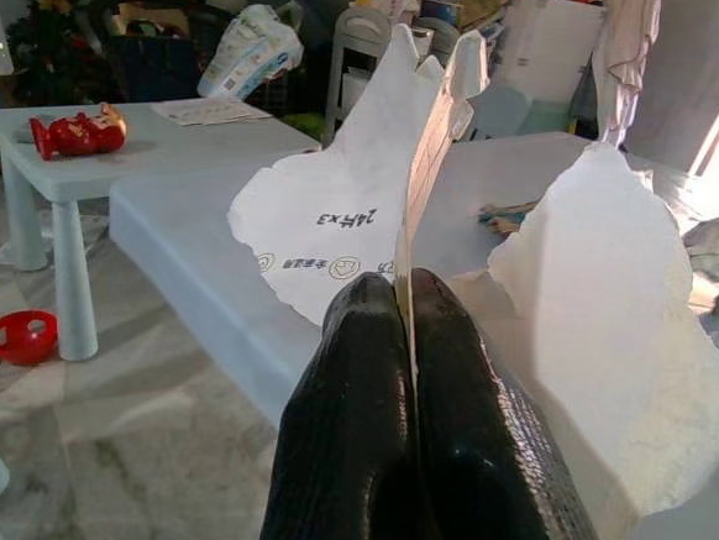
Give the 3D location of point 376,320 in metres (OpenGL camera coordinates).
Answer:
(0.002, -0.007, -0.071)

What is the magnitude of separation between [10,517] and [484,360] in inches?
42.18

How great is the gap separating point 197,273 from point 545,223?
212 millimetres

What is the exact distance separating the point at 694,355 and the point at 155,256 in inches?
11.00

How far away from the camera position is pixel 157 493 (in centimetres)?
92.6

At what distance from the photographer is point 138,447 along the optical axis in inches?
39.11

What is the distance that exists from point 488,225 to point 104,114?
0.986 meters

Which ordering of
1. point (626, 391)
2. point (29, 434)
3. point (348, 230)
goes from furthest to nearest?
point (29, 434) → point (348, 230) → point (626, 391)

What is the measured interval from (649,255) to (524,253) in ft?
0.081

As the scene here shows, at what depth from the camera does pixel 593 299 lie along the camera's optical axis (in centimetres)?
10.1

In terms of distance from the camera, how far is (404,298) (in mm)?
83

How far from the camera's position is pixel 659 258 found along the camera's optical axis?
10.1 cm

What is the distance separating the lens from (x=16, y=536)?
2.716 feet

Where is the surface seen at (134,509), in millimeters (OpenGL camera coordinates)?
(-403, -427, -896)

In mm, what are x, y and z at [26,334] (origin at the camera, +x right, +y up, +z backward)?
(-752, -145, -1115)

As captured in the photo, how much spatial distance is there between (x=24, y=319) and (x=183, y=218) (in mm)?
1048

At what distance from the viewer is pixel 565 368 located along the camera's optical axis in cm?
9.6

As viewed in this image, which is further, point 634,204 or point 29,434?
point 29,434

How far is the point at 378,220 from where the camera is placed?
0.139m

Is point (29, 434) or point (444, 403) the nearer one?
point (444, 403)

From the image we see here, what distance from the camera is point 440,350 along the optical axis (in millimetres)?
69

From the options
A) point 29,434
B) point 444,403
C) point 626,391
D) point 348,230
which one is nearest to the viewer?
point 444,403
